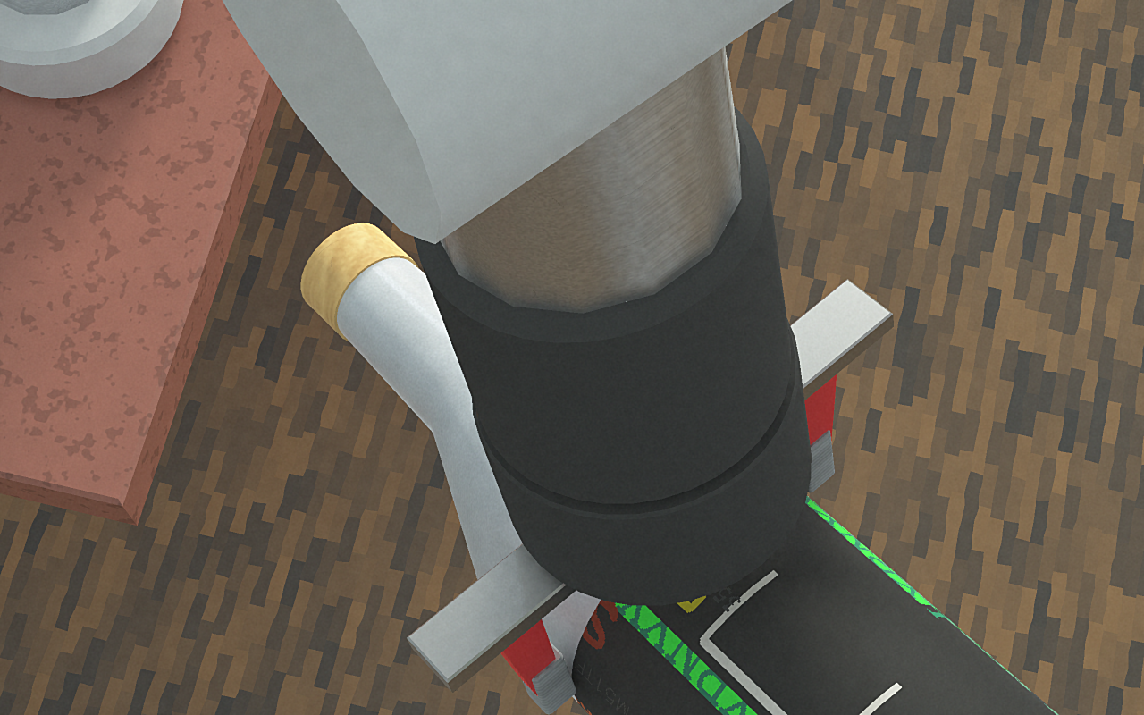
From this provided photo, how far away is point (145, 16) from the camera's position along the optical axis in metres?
0.78

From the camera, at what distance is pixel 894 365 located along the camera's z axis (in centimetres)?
149.5

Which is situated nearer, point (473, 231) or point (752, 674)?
point (473, 231)

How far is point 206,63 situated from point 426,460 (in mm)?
693

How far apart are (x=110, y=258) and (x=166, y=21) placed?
0.10 m

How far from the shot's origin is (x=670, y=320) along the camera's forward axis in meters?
0.34

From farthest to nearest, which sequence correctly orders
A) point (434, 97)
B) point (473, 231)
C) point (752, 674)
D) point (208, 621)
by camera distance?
1. point (208, 621)
2. point (752, 674)
3. point (473, 231)
4. point (434, 97)

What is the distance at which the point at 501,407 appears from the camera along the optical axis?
367mm

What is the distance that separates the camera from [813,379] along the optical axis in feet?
1.44

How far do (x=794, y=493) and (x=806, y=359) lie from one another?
4.3cm

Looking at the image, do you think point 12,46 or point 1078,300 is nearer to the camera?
point 12,46

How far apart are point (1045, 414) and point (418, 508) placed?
482mm

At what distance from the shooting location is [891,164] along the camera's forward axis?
1.56 meters

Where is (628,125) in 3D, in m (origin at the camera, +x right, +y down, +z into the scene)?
(0.009, -0.036, 0.302)

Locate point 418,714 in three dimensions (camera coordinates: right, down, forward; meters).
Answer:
(-0.111, 0.258, 1.399)

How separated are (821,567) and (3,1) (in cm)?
47.8

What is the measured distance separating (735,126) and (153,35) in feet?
1.65

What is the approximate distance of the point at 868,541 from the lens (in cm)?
144.4

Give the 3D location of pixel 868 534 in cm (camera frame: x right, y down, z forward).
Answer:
(22.1, 13.2, 144.6)

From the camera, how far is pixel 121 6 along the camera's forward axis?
0.78m

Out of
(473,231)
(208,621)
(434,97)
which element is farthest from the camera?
(208,621)

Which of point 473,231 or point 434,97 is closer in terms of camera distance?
point 434,97

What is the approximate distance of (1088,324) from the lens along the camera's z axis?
1.51m
